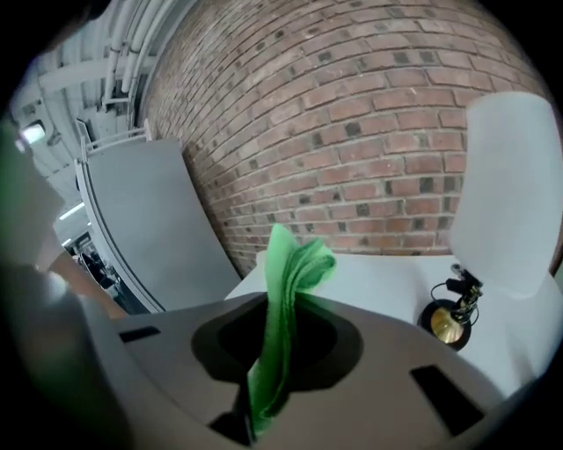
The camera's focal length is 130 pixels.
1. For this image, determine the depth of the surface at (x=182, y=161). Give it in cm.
59.1
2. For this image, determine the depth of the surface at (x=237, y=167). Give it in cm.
53.2
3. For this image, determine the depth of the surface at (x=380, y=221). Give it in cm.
36.3
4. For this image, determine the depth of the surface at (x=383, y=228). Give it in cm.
36.5
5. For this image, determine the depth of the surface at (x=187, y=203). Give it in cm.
63.0
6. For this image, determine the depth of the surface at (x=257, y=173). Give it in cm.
49.9
